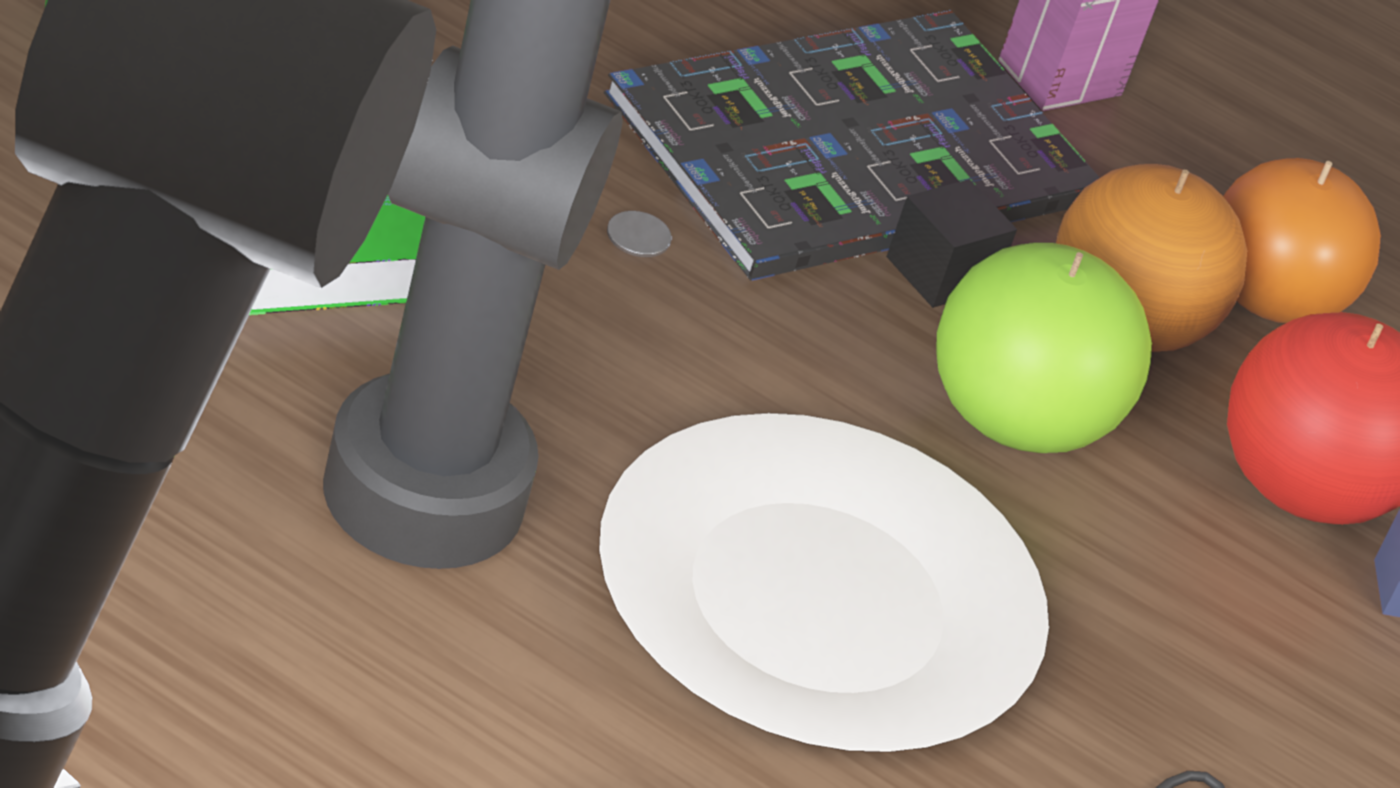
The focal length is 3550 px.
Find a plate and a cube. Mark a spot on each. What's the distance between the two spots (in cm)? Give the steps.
Plate: at (824, 582), depth ~ 129.2 cm
Cube: at (946, 238), depth ~ 140.8 cm
Gap in the image plane ~ 14.0 cm
Depth gap = 140.8 - 129.2 = 11.6 cm
Total distance = sqrt(gap in the image plane**2 + depth gap**2) = sqrt(14.0**2 + 11.6**2) = 18.2 cm
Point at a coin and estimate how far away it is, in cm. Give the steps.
Position in the image: (639, 234)
Edge pixels: (608, 223), (669, 244)
Apparent span = sqrt((669 - 608)**2 + (244 - 223)**2) = 65 px
Actual span ~ 2.6 cm
Distance = focal length * actual span / apparent span = 3550 * 2.6 / 65 = 142.0 cm
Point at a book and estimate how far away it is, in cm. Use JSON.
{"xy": [844, 138], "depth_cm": 147.9}
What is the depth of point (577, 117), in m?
1.148
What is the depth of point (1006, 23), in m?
1.585
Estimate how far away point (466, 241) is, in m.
1.173
